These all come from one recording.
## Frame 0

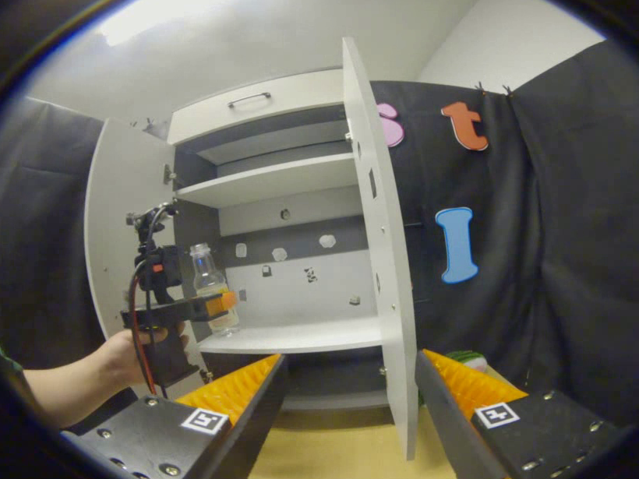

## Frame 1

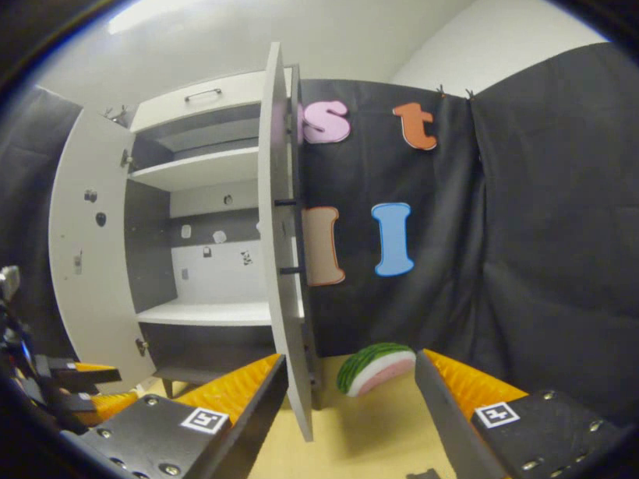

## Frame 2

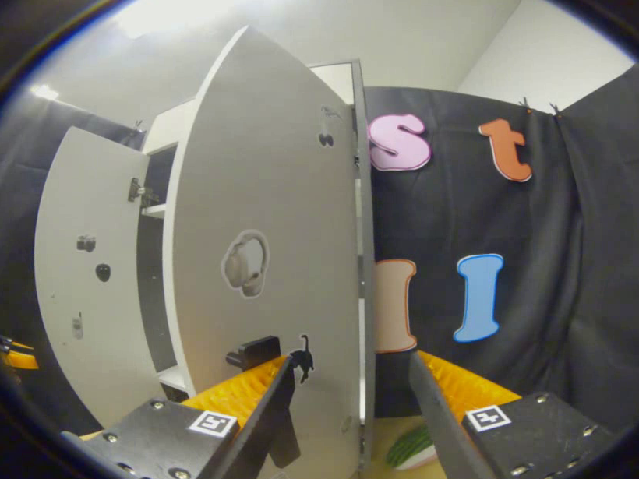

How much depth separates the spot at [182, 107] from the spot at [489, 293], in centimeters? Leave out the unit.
14.5

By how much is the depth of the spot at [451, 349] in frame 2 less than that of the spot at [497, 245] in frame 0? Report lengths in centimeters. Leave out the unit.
18.3

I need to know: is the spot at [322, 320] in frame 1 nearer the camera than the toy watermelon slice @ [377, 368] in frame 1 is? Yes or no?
No

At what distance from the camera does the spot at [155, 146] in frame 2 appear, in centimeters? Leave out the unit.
46.5

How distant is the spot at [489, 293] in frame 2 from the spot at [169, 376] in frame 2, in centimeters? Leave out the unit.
93.7

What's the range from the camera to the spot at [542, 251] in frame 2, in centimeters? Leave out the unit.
57.6

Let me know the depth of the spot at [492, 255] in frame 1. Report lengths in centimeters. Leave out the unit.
89.1

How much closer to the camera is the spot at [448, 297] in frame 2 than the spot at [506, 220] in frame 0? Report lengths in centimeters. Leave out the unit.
15.5

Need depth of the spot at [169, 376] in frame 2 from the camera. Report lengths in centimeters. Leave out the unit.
45.3

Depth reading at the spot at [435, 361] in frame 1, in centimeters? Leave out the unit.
11.7

